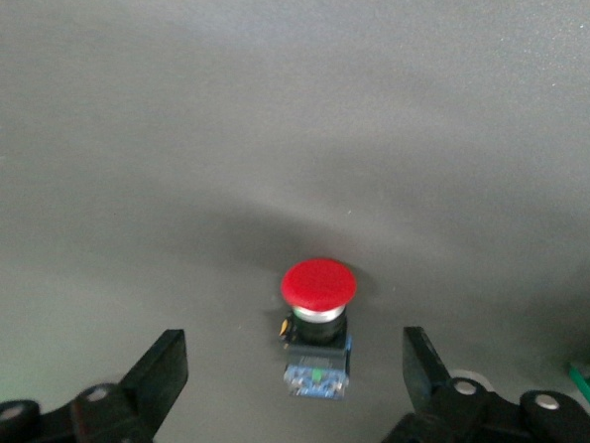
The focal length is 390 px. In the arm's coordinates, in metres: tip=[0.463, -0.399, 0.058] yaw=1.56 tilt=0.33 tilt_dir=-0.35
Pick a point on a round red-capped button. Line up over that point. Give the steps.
Round red-capped button: pixel (320, 284)
Spot straight below the gripper: (305, 313)
Error right in the image ≈ 0.006 m
Error up in the image ≈ 0.010 m
Image right, in the arm's axes = (cos(yaw), sin(yaw)) = (cos(1.56), sin(1.56)) = (0.011, 1.000)
Image up, in the arm's axes = (-sin(yaw), cos(yaw)) = (-1.000, 0.011)
Move = error right × image right + error up × image up = 0.006 × (0.011, 1.000) + 0.010 × (-1.000, 0.011) = (-0.010, 0.006) m
Target = tip + move = (0.463, -0.399) + (-0.010, 0.006) = (0.453, -0.393) m
Distance to move = √((-0.010)² + 0.006²) = 0.012 m
Lined up to begin with (within 0.02 m)? 0.012 < 0.02, so yes
